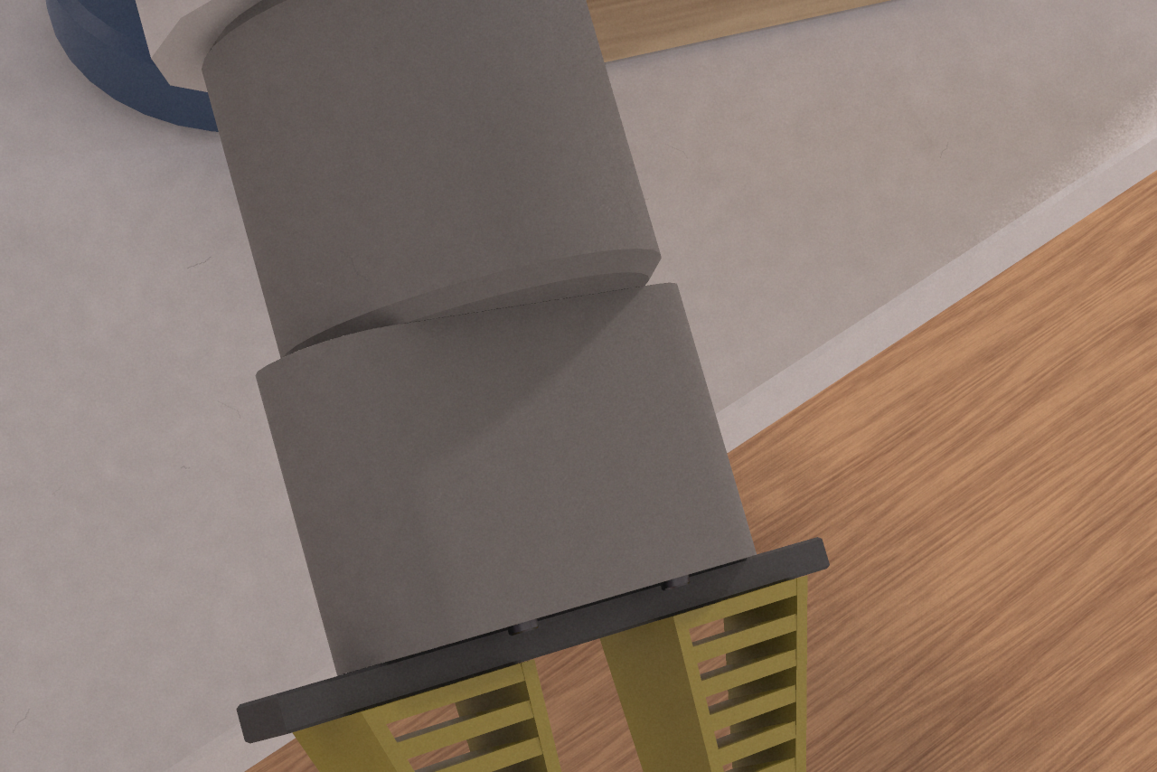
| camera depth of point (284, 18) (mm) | 332 |
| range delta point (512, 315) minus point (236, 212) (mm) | -352 |
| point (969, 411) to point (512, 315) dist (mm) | 1234 |
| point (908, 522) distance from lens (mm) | 1485 |
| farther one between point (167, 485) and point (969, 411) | point (969, 411) |
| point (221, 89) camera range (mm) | 345 |
